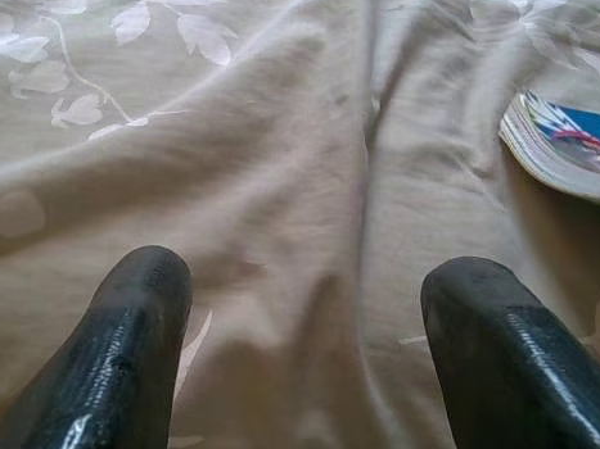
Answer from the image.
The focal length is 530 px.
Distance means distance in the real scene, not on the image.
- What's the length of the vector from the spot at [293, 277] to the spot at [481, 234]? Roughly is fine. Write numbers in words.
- ten centimetres
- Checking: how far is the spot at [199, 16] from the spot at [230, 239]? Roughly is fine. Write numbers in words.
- fifteen centimetres
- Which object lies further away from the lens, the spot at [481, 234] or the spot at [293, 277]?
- the spot at [481, 234]
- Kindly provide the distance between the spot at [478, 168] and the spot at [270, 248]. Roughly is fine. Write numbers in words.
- thirteen centimetres
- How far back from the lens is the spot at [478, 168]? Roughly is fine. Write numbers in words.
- twenty-eight centimetres
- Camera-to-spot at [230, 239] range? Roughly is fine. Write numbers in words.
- twenty-three centimetres
